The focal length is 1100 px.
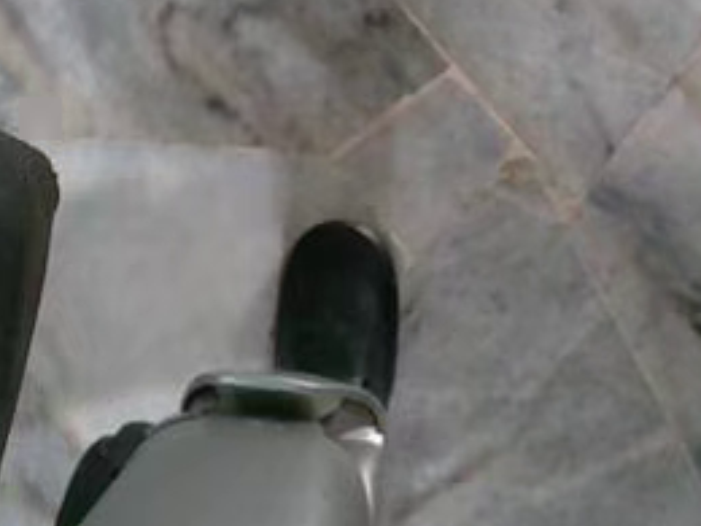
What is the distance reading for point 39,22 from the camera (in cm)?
64.1

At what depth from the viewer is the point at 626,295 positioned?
2.143 ft

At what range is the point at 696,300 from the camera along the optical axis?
0.653 metres

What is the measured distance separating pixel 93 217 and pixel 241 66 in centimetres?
12.7

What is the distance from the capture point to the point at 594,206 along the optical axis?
64.8 cm

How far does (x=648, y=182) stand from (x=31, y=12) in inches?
14.99

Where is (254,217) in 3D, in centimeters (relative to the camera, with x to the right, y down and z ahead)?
(-5.7, -2.8, 65.3)

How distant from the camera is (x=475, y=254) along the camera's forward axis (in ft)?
2.140

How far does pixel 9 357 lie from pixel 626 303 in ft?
1.948

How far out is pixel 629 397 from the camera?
66.0 cm

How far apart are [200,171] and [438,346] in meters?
0.175

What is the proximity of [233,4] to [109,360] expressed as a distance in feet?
0.740

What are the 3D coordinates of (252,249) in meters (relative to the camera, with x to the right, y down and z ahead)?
(-0.059, -0.009, 0.655)

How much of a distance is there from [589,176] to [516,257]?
64mm

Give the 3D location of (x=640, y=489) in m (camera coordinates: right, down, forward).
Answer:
(0.169, 0.130, 0.667)

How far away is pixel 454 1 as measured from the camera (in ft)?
2.085

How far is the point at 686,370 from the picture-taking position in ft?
2.158

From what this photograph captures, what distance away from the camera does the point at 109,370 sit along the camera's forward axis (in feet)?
2.182
